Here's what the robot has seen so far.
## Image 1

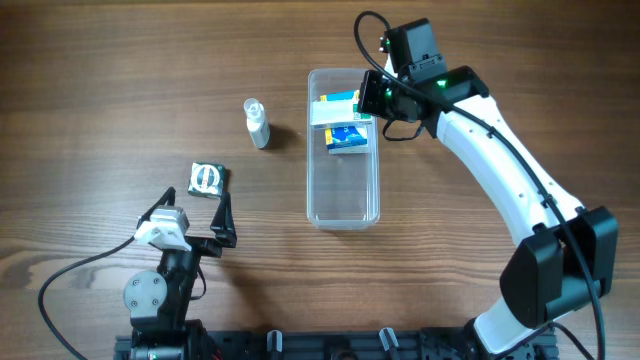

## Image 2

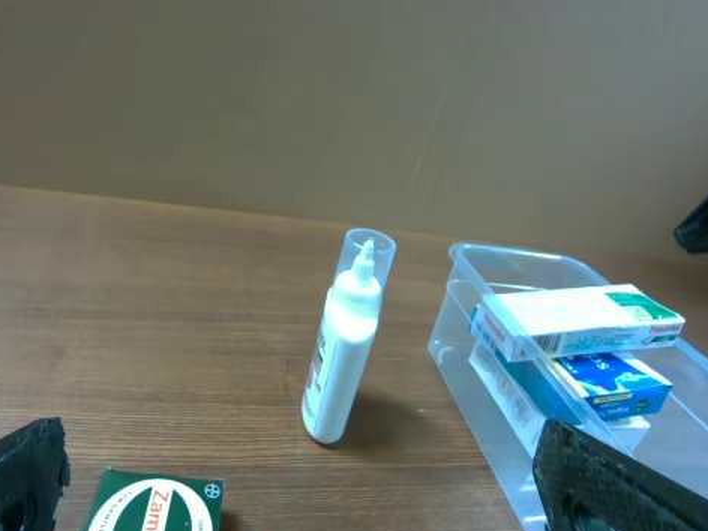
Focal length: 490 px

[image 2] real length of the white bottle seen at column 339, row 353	13.9 cm
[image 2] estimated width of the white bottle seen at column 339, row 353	3.2 cm
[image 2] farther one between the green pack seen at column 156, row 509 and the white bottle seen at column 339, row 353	The white bottle
